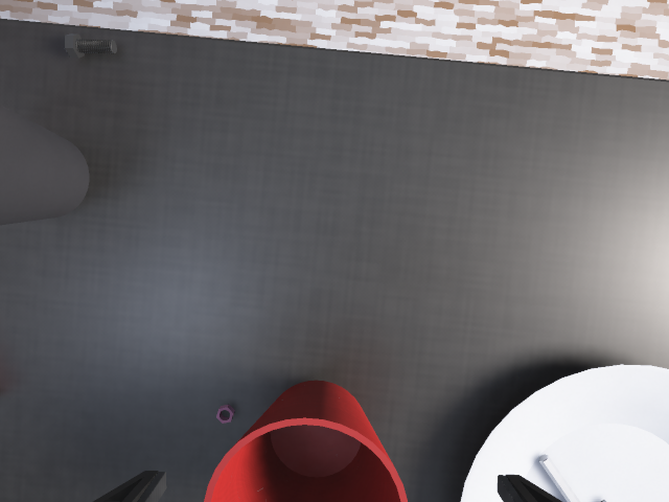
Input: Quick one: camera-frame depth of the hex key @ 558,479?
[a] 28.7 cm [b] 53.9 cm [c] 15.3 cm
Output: a
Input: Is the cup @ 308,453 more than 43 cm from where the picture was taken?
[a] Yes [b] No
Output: b
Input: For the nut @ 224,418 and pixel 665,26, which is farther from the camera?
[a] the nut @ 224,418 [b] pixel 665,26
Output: b
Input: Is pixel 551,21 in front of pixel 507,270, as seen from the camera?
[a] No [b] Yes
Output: a
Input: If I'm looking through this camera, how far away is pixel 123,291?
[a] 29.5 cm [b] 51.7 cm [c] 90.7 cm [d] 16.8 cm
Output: a
